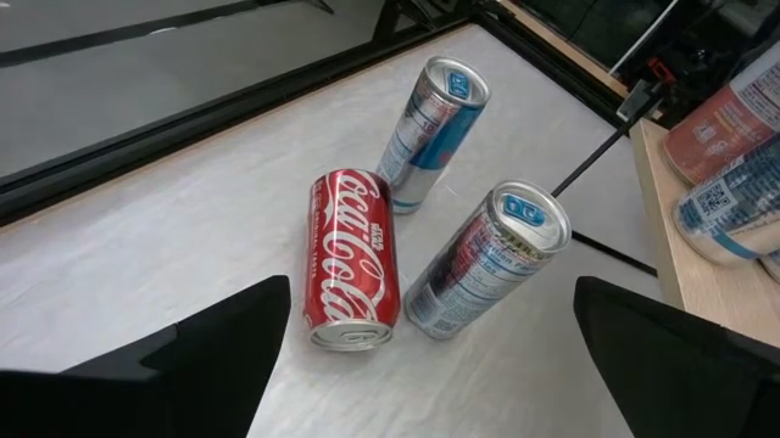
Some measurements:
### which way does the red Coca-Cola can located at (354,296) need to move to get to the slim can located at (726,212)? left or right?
right

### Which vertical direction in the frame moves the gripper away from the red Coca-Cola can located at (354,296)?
up

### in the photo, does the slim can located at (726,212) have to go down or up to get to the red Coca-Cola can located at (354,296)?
down

